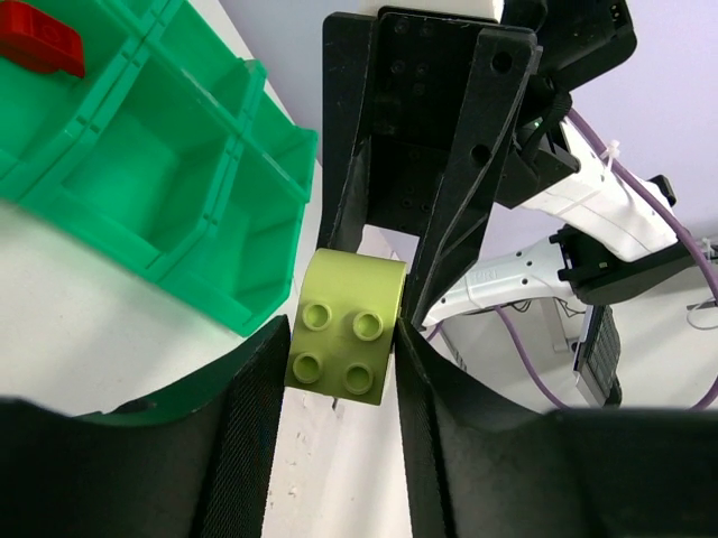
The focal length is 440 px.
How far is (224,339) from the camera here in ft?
1.599

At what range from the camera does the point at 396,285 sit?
137mm

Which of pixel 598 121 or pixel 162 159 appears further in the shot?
pixel 598 121

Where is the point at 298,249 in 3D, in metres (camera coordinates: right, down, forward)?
(-0.087, -0.033, 0.652)

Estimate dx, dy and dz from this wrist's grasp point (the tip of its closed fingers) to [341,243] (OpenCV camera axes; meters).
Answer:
(-0.001, -0.029, 0.034)

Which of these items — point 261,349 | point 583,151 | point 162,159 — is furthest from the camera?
point 162,159

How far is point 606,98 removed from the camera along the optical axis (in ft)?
2.155

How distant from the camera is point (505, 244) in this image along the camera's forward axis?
866 mm

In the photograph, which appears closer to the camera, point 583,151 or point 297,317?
point 297,317

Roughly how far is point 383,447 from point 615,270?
0.462 meters

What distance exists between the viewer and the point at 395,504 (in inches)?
28.23

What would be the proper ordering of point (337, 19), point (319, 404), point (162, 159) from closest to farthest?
point (337, 19), point (162, 159), point (319, 404)

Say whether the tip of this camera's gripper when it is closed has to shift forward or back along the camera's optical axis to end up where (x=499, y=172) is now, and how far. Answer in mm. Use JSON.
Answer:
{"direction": "forward", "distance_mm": 24}

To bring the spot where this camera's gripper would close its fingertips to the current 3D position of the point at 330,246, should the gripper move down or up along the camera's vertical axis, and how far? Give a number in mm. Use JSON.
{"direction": "up", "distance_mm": 28}

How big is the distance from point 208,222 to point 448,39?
29.7 centimetres

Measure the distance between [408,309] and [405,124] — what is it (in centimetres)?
7.8

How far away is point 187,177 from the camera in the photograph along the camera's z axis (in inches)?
18.10

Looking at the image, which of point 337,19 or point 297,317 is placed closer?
point 297,317

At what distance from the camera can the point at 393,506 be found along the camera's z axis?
2.328ft

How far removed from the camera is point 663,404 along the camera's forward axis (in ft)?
3.904

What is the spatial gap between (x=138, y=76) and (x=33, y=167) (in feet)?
0.504

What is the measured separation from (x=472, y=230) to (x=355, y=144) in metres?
0.063

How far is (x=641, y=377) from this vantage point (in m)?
1.146

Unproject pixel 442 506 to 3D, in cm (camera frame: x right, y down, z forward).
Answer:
(1.3, 3.4, 6.4)

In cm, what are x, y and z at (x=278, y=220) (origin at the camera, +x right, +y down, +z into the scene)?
(-9.7, -6.4, 54.4)

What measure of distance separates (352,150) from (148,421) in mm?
132

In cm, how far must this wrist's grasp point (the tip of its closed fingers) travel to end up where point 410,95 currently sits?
9.8
